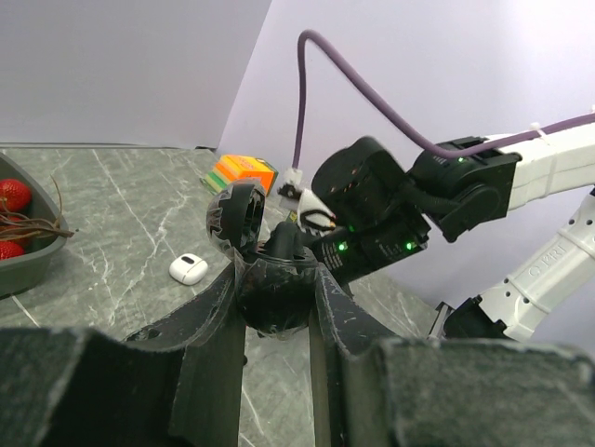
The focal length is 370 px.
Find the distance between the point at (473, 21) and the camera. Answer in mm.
669

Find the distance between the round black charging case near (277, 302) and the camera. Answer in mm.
110

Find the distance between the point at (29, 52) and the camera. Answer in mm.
576

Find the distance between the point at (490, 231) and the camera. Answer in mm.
720

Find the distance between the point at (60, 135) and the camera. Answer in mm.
697

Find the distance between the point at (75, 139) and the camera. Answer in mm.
723

